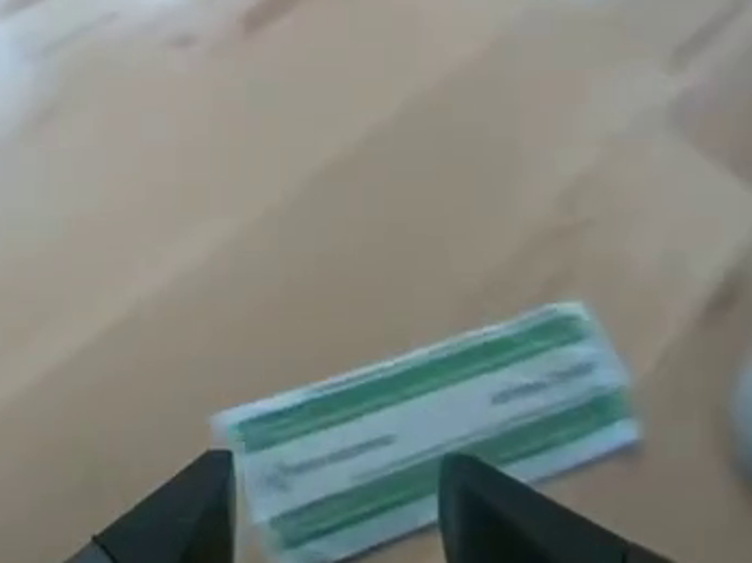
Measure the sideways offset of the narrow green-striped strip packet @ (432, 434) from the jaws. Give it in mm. right 21 millimetres
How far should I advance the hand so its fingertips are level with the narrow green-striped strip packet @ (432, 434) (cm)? 3.7 centimetres
